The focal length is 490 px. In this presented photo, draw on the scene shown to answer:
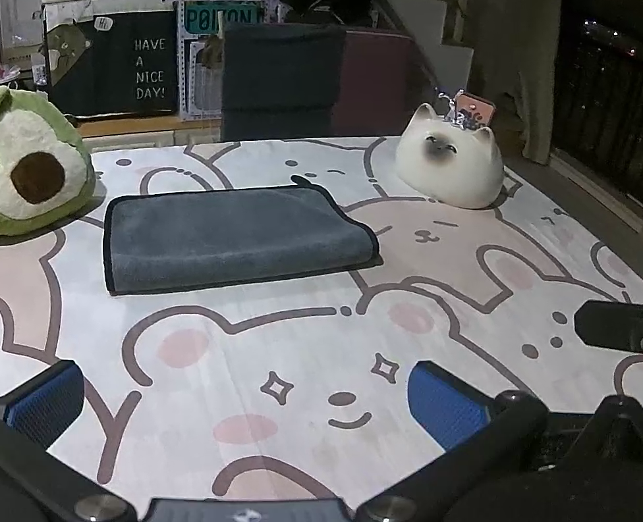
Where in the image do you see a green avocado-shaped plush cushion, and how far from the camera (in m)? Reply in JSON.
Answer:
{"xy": [20, 164], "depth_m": 0.480}

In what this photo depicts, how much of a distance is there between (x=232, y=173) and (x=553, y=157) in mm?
2856

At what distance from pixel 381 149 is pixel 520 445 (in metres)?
0.797

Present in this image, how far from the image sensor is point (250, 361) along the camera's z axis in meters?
0.419

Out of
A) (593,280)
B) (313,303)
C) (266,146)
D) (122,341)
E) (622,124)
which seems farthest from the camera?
(622,124)

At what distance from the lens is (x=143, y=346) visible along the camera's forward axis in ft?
1.352

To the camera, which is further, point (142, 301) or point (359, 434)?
point (142, 301)

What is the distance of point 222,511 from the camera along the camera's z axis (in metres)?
0.060

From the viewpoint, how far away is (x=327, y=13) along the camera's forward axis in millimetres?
2042

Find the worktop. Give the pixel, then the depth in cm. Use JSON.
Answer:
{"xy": [248, 363], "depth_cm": 41.7}

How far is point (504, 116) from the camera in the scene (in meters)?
3.016

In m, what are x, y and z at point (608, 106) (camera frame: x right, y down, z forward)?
(1.765, -0.898, 2.501)

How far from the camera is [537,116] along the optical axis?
287.0 centimetres

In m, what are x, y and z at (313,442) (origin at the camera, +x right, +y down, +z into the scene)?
(-0.003, 0.139, 0.360)

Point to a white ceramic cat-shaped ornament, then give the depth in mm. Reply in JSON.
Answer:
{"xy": [452, 161], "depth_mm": 676}

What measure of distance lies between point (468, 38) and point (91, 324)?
8.689ft

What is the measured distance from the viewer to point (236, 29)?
1221mm

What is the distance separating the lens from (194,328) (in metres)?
0.440

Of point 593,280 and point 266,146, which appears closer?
point 593,280

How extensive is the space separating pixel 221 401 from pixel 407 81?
2108mm
